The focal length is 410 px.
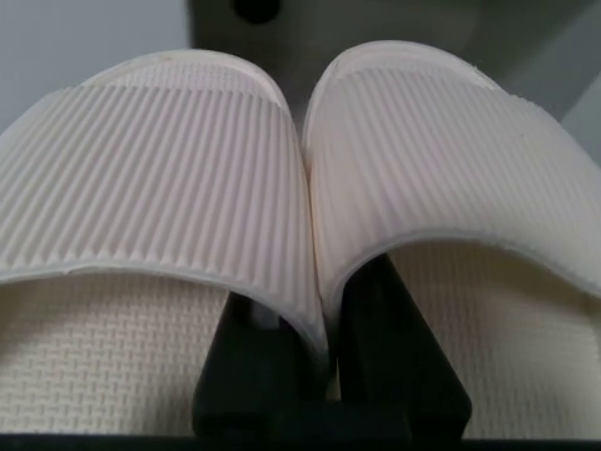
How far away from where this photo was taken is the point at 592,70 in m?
0.26

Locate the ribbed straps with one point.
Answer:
[169,176]

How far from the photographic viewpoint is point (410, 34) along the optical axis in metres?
0.25

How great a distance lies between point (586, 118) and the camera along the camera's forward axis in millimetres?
285

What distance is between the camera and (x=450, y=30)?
0.828 feet

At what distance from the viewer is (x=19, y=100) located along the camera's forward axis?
31.3 cm

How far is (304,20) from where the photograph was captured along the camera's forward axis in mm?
249
